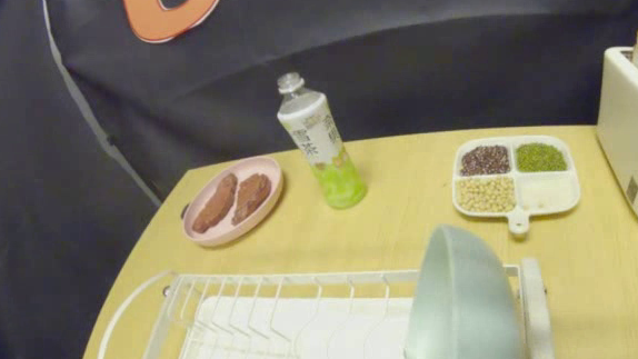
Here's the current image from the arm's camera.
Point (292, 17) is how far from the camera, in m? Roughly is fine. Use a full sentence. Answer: Seen from the camera, point (292, 17) lies at a depth of 0.62 m.
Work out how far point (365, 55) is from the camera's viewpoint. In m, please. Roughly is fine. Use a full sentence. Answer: As far as I can tell, point (365, 55) is 0.62 m from the camera.
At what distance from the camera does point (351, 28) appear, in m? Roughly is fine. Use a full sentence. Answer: Point (351, 28) appears at a camera distance of 0.60 m.
